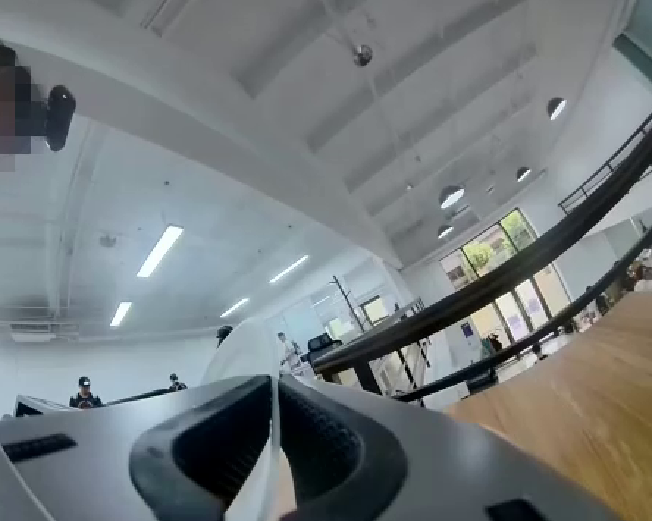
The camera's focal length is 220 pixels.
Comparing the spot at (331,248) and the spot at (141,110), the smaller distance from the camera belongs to the spot at (141,110).
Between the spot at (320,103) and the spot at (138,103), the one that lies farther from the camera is the spot at (320,103).
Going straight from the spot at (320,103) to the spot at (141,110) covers 292 cm.
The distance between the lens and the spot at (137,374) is 415 cm.
